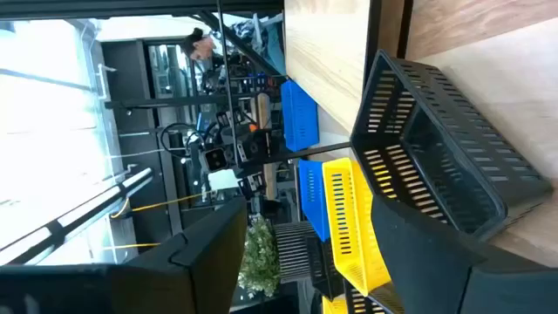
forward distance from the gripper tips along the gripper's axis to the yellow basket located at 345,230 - 0.257 meters.
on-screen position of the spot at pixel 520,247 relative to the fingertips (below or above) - Below.
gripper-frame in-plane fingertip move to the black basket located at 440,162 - Right by 0.129 meters / down by 0.031 meters.
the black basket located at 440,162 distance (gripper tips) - 0.189 meters.
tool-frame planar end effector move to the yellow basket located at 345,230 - Right by 0.083 meters / down by 0.183 meters.
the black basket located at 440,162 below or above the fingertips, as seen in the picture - Above.
